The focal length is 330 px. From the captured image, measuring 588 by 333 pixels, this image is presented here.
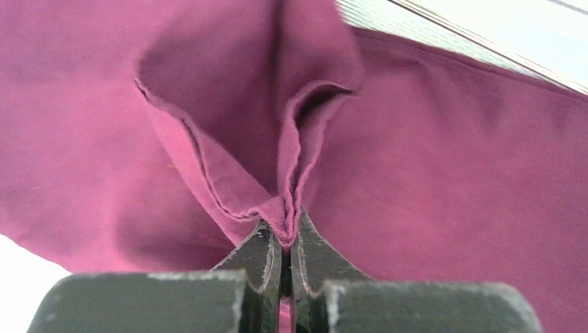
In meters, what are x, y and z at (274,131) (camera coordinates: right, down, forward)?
(-0.016, -0.028, 0.267)

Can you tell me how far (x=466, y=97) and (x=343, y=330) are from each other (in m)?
0.297

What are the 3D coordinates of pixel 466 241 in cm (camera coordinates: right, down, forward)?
(14.4, 6.2, 27.6)

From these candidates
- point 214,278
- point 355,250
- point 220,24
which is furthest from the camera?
point 355,250

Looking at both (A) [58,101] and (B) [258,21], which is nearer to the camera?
(B) [258,21]

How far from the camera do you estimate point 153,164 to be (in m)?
0.264

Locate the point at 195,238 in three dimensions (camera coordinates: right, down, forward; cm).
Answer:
(-7.7, 5.7, 25.7)

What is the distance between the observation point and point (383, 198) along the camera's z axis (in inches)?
11.05

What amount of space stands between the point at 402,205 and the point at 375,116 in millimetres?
78

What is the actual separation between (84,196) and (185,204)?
9.4 centimetres

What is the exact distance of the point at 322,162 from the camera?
0.277m

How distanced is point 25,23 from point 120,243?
0.213m

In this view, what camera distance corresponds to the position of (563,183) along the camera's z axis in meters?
0.280

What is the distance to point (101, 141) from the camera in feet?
0.907

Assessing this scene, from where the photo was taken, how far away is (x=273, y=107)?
270 millimetres

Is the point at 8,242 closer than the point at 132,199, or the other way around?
the point at 132,199

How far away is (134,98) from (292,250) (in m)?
0.233

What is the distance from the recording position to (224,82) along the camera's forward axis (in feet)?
0.843

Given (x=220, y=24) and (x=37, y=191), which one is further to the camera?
(x=37, y=191)

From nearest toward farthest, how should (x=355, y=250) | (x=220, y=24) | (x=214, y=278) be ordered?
(x=214, y=278) < (x=220, y=24) < (x=355, y=250)

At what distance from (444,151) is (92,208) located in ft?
0.982

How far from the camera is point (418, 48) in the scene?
0.937 ft

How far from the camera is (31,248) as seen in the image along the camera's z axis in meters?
0.276
